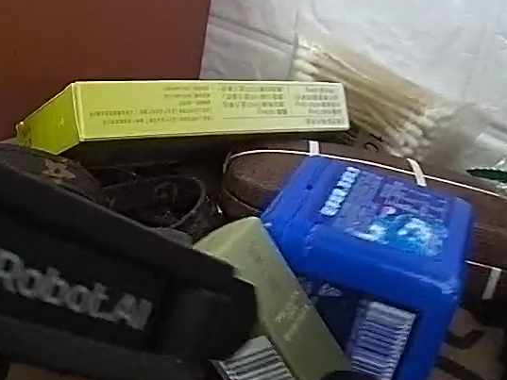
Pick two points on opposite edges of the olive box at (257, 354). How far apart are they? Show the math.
Real span ≈ 2.9 cm
Endpoints: (224, 375), (319, 316)
Span in pixels = sqrt((319 - 224)^2 + (375 - 316)^2) = 112 px
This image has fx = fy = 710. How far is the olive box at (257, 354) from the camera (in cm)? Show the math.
Distance from the camera = focal length * real span / span in pixels = 710 * 2.9 / 112 = 18.4 cm
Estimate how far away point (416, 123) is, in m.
0.294
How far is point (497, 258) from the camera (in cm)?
24.4
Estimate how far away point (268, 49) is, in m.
0.356
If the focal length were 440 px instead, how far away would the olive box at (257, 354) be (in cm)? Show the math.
Distance from the camera = focal length * real span / span in pixels = 440 * 2.9 / 112 = 11.4 cm
